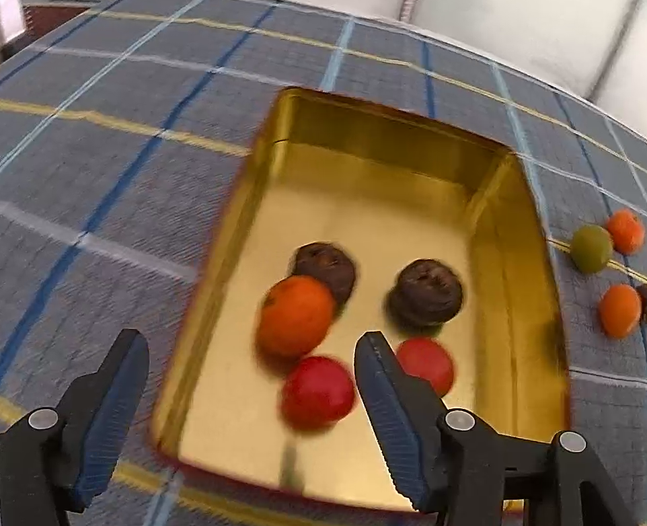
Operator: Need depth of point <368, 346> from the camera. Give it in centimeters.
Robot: Roughly 10.8 centimeters from the viewpoint.
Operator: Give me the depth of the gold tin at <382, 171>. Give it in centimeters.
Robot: That's 29.5 centimeters.
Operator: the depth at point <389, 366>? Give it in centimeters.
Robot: Maybe 9.9 centimeters.
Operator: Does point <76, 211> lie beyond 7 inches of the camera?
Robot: Yes
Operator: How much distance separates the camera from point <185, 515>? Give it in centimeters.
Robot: 14.6 centimeters.
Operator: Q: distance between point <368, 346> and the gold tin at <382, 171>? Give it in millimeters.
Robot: Around 208 millimeters, point to point.
